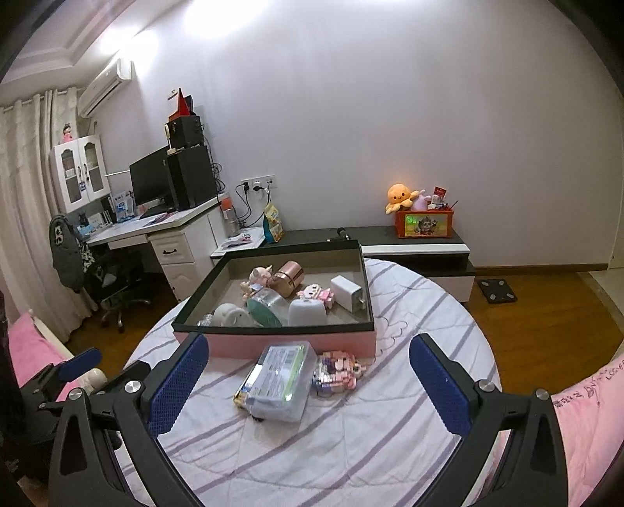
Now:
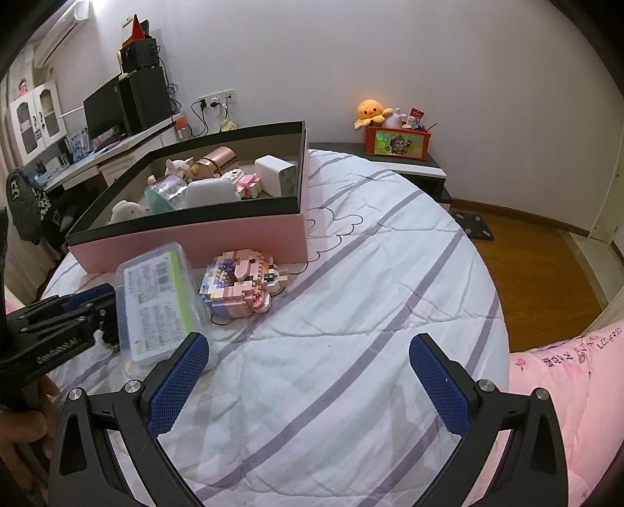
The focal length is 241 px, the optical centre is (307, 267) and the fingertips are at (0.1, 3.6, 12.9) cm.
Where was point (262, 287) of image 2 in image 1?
[352, 375]
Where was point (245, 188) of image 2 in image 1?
[324, 302]
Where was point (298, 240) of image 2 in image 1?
[371, 345]
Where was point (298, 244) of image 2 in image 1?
[371, 347]
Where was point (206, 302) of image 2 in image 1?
[317, 384]
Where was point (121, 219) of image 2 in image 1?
[233, 322]
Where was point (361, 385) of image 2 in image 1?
[411, 423]
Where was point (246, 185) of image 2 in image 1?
[325, 299]
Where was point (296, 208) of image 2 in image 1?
[372, 327]
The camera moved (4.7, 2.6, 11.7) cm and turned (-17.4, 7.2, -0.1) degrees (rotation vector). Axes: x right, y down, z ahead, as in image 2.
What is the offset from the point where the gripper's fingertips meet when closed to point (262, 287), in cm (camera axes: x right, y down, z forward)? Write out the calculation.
In image 1: (352, 375)
Lens distortion: too large to triangulate
Depth by eye ~ 16.2 cm
Right of the camera = (x - centre x) * depth / focal length = (262 - 307) * 16.2 / 241 = -3.0 cm
Down from the camera = (y - centre y) * depth / focal length = (287 - 267) * 16.2 / 241 = 1.3 cm
Offset = (right, down, depth) - fingertips = (-3.0, 1.3, 16.2) - (0.1, 3.6, 12.9) = (-3.1, -2.3, 3.3) cm
If I closed now, would that point be between the fingertips? no
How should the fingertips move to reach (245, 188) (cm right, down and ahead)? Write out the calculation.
In image 1: (324, 302)
Lens distortion: too large to triangulate
Depth by eye ~ 24.7 cm
Right of the camera ~ -6.7 cm
Down from the camera ~ -8.6 cm
Offset = (right, down, depth) - fingertips = (-6.7, -8.6, 24.7) - (0.1, 3.6, 12.9) = (-6.8, -12.2, 11.8) cm
If I closed now, would that point be between the fingertips? no
